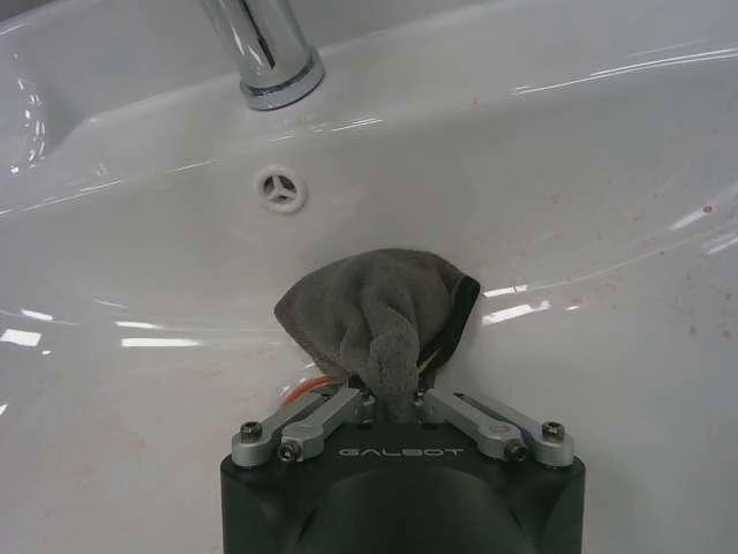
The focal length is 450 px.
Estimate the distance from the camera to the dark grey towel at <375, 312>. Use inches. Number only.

8.1

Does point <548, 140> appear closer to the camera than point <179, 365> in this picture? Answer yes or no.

Yes.

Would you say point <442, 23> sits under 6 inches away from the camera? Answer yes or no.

No.

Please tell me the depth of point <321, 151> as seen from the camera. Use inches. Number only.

9.0

